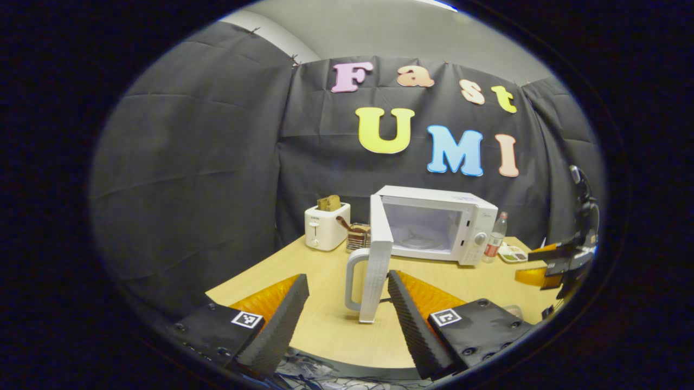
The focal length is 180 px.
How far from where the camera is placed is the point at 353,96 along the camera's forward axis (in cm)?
96.6

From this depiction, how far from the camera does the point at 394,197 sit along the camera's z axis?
0.567 m

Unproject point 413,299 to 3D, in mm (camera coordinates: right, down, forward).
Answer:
(44, 76, 92)

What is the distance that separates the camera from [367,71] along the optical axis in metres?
0.922

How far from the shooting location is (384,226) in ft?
0.947

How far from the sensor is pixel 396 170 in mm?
980

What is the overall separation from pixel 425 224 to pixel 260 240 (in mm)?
926

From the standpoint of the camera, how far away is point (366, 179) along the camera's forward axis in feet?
3.354

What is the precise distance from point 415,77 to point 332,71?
0.610m

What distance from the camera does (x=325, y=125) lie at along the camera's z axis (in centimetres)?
101.2

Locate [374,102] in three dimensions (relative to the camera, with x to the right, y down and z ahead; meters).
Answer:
(0.171, -0.712, 0.947)

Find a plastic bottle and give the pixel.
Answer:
(495, 239)

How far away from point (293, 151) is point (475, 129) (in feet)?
3.911

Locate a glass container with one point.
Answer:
(358, 235)

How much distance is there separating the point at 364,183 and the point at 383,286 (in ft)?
2.685

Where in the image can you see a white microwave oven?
(434, 222)

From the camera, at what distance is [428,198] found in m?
0.539

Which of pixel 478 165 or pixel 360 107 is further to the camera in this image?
pixel 360 107

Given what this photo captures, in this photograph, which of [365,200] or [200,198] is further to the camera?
[365,200]

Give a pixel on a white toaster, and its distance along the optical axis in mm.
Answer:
(326, 225), 661 mm

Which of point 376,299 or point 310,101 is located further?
point 310,101
